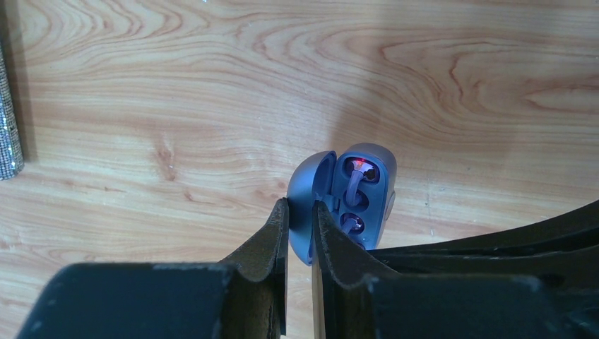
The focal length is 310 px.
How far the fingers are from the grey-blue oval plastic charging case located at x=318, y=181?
Roughly 1.9 cm.
